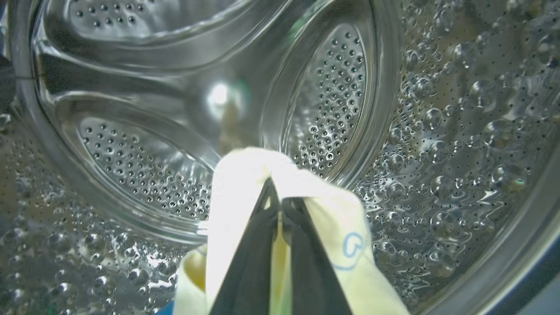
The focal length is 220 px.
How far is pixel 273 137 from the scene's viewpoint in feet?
1.061

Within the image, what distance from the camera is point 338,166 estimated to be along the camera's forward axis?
37.3 cm

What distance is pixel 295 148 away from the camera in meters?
0.340
